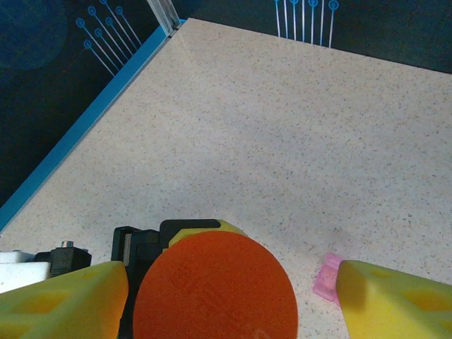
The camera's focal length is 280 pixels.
Question: Across and up/down, how far is the cap from where the TCP is pointing in centimetres?
Answer: left 0.6 centimetres and up 0.6 centimetres

